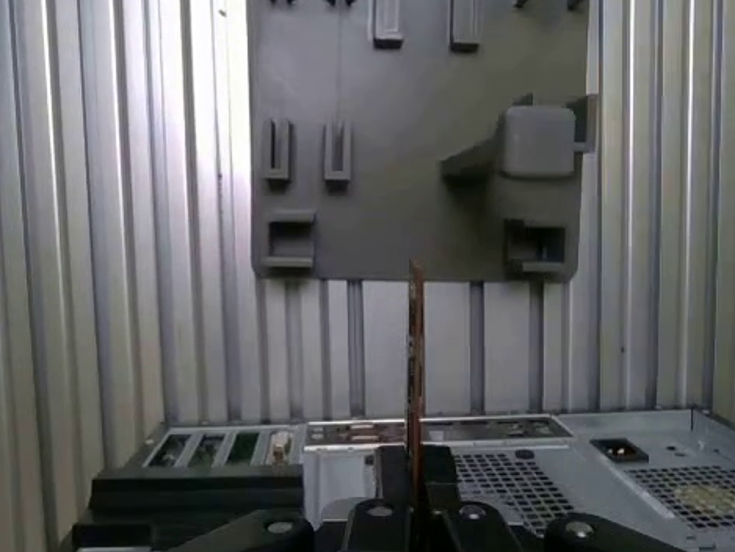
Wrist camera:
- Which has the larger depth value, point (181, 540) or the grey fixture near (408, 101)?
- The grey fixture near (408, 101).
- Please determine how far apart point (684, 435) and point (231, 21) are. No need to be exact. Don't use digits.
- Three hundred eighty-three millimetres.
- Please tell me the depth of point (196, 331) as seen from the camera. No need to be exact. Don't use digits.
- Three hundred eighty-six millimetres.
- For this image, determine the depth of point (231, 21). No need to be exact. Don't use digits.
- Three hundred seventy-three millimetres.
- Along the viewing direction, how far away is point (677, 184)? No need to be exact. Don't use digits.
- Four hundred two millimetres.
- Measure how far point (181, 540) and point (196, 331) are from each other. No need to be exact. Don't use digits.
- One hundred sixty-five millimetres.
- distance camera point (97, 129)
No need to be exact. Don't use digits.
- Three hundred seventy-three millimetres.
